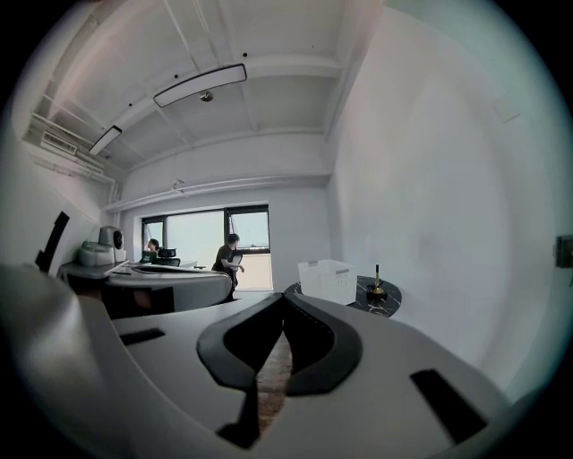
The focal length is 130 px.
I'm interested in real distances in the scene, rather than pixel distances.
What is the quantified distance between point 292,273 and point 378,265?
1709mm

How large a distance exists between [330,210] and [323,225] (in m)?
0.305

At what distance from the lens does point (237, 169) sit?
87.51 inches

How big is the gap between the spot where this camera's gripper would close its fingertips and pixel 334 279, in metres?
0.617

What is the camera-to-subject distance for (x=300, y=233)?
2298mm

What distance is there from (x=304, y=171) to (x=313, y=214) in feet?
2.518

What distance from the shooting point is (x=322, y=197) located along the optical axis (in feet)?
7.594

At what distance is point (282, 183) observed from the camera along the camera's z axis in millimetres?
2150

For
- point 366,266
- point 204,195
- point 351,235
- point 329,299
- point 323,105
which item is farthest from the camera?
point 204,195

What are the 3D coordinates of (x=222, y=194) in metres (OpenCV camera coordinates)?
(-1.207, -0.619, 2.335)

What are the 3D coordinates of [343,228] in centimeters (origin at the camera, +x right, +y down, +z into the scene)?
(72.6, -0.2, 168.5)

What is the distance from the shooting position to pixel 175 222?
2592 mm

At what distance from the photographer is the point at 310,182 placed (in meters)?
2.164

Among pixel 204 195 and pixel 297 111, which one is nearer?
pixel 297 111

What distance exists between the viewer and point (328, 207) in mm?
2261

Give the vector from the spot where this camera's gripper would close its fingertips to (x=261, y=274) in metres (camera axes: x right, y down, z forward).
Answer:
(-0.486, 0.841, 2.394)

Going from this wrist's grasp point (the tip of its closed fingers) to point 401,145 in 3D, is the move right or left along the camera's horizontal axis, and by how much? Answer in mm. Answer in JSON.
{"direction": "right", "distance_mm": 707}

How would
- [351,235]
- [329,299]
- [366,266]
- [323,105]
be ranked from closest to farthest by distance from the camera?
[329,299] < [366,266] < [351,235] < [323,105]

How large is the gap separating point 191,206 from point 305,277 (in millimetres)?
2637

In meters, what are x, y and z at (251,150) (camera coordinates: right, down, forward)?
(-0.671, -1.442, 2.253)

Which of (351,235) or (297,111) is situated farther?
(297,111)

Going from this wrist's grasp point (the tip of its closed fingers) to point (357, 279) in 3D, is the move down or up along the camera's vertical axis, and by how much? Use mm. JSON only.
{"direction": "down", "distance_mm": 375}

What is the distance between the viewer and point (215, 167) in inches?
87.92

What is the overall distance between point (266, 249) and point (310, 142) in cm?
216.9

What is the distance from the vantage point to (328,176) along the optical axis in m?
1.939

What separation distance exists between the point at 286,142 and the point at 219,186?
4.734ft
